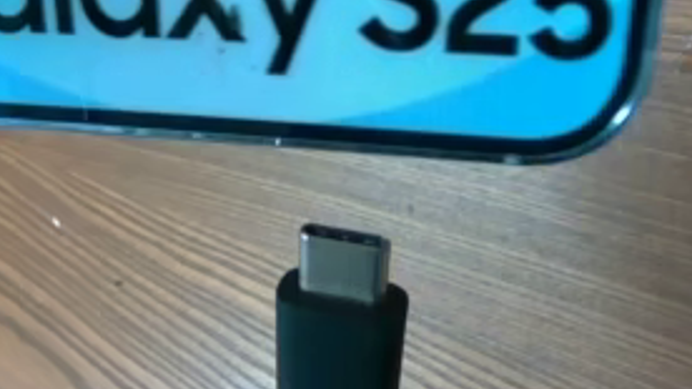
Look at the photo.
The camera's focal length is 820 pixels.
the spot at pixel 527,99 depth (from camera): 6.3 cm
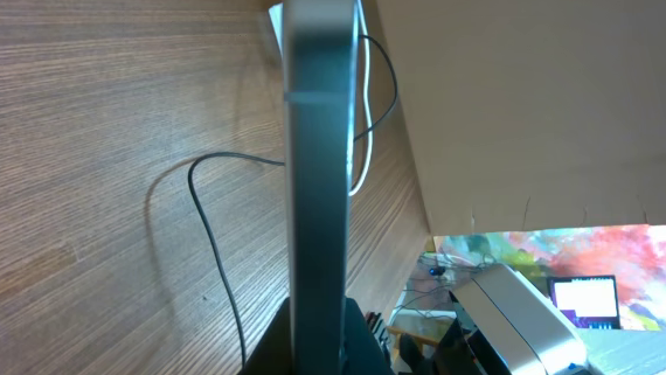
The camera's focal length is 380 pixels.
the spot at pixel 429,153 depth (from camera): 91.2 cm
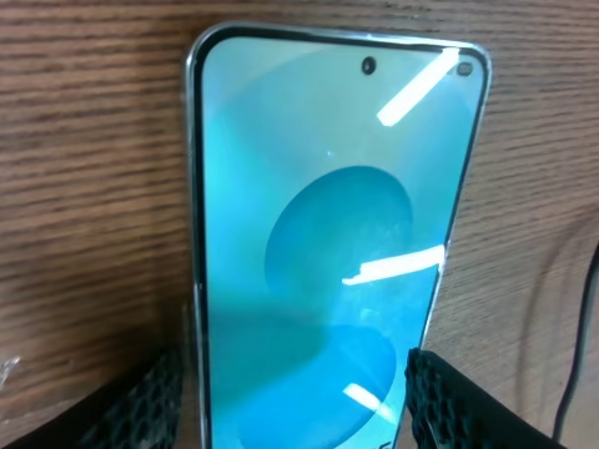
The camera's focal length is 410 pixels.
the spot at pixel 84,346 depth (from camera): 8.7 cm
